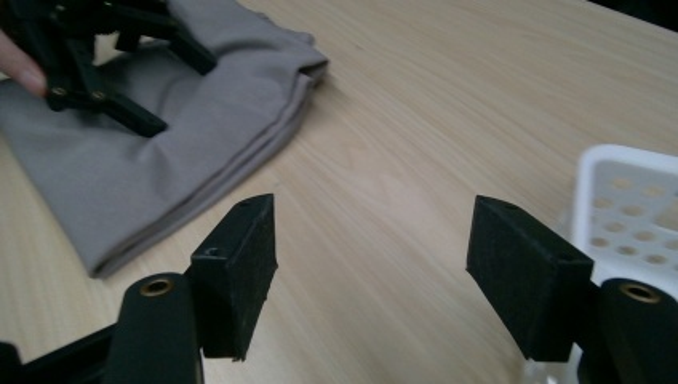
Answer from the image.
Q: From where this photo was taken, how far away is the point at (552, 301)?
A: 6.8 cm.
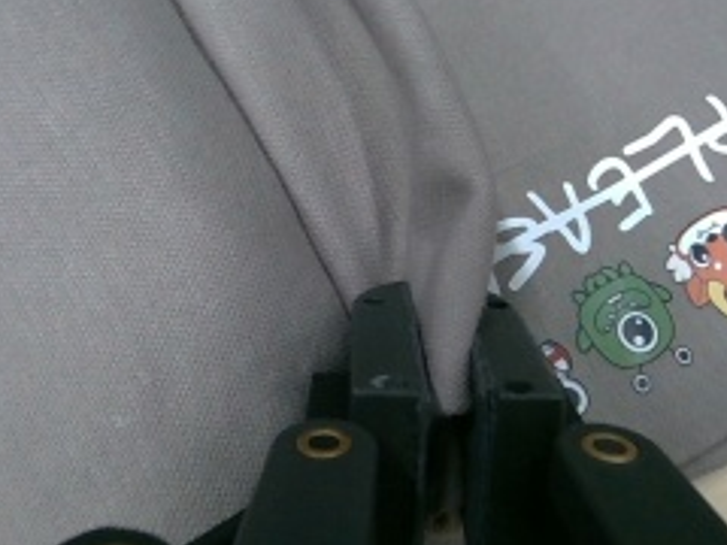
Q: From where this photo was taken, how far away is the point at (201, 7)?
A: 12.0 cm.
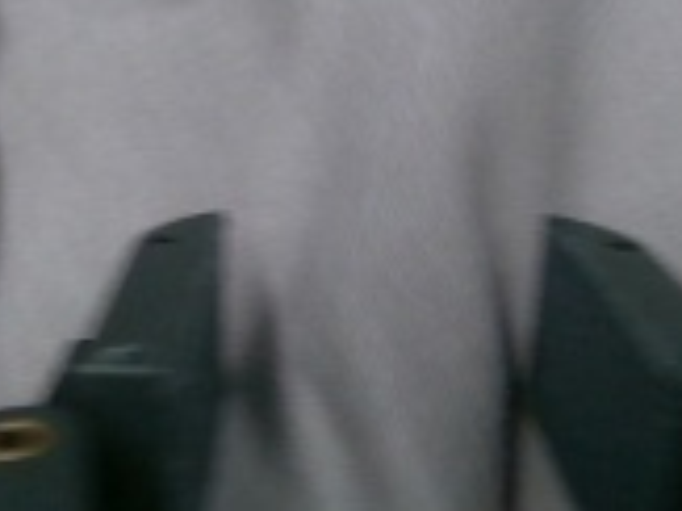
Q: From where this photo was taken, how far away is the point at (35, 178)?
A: 10.7 cm.
